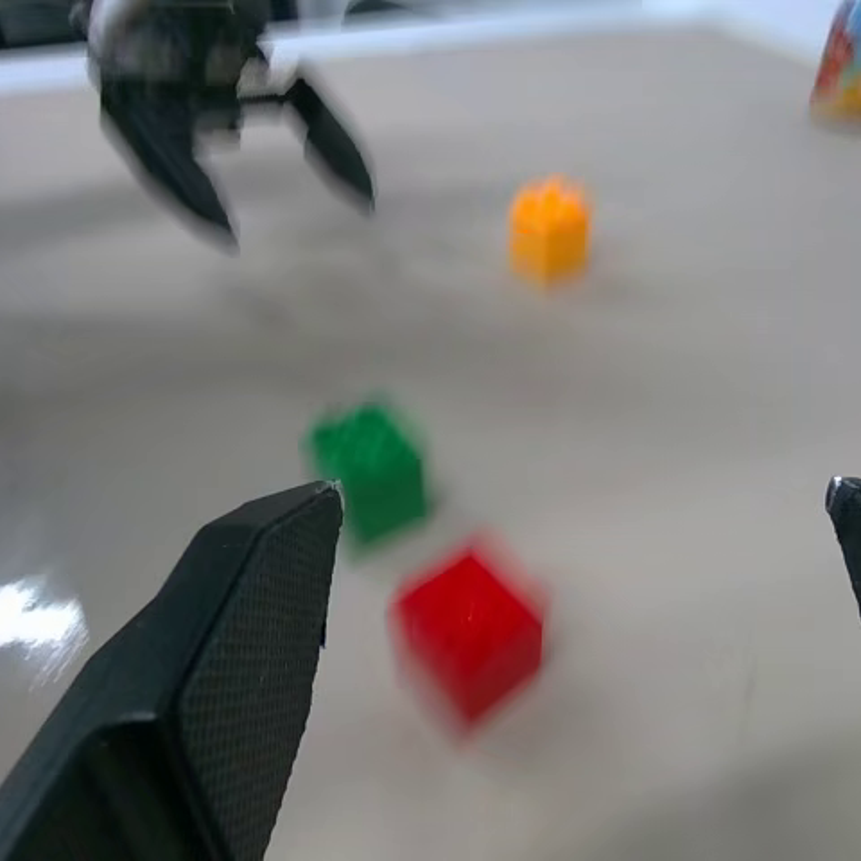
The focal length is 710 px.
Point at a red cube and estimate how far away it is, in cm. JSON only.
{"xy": [469, 632], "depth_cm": 17.3}
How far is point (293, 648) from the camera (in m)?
0.08
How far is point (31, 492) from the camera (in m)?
0.25
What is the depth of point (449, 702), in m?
0.18
